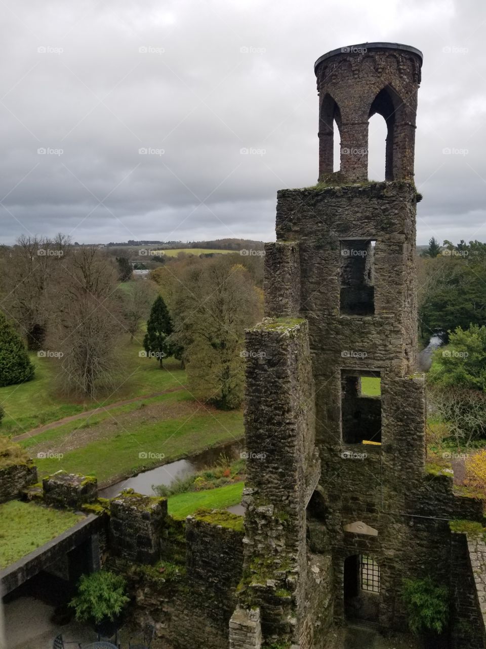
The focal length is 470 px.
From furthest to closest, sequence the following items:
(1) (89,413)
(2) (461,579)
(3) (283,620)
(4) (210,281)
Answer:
(4) (210,281), (1) (89,413), (2) (461,579), (3) (283,620)

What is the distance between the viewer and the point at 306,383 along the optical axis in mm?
9070

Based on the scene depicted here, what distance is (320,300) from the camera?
9805 mm

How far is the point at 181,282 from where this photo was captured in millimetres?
37000

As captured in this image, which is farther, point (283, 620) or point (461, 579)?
point (461, 579)

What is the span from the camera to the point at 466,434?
23234 millimetres

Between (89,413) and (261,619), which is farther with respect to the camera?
(89,413)

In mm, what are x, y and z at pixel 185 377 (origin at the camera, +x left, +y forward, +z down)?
(4312, 35281, 4008)

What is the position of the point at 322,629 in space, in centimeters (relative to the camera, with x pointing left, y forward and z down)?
(-155, 921, 598)

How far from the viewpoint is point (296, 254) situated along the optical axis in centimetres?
961

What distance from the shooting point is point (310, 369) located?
31.5ft

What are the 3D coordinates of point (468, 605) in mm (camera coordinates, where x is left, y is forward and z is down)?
(-4176, 8727, 5201)

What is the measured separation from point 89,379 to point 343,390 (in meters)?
21.6

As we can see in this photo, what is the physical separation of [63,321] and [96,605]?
77.4ft

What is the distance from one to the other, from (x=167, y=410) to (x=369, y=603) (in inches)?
763

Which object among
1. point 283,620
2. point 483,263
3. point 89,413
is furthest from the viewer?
point 483,263

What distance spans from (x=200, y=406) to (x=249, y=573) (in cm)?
2176

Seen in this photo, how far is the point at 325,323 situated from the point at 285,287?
1321 mm

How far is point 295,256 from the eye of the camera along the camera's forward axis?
9.53 m

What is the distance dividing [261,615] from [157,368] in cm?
3083

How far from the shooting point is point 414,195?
9773 millimetres

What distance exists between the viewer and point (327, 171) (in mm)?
10734

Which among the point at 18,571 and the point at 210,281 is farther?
the point at 210,281
